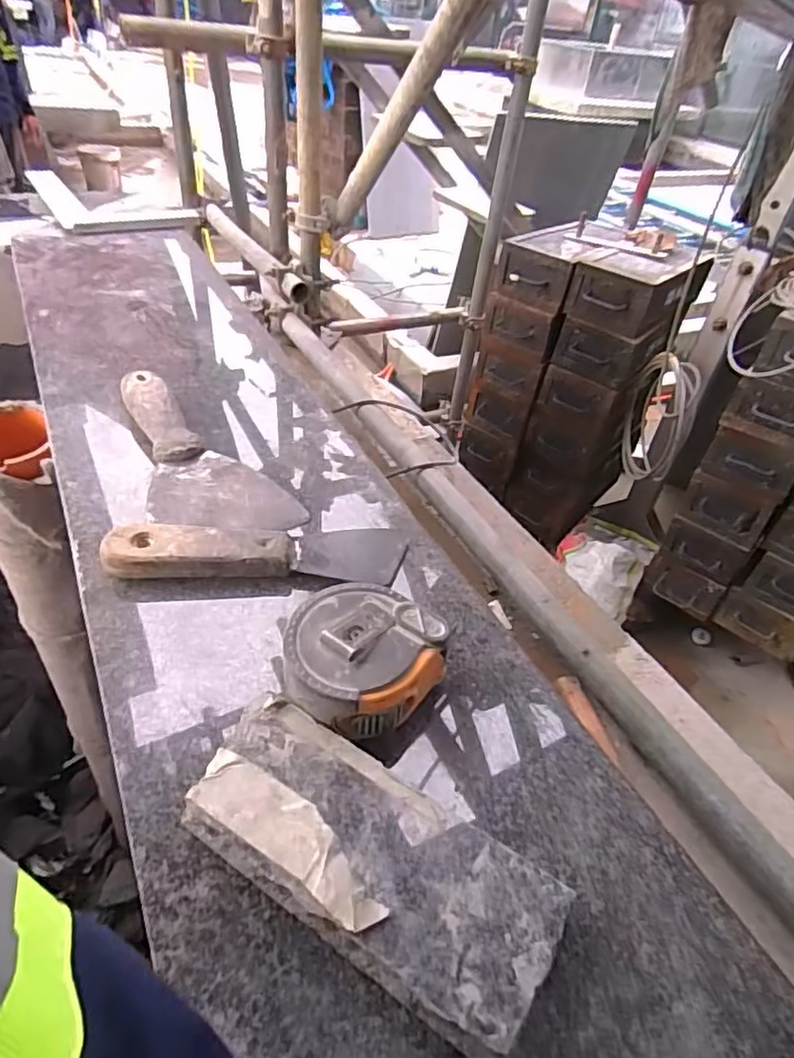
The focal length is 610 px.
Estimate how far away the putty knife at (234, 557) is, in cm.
35.4
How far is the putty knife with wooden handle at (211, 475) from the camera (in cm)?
41.8
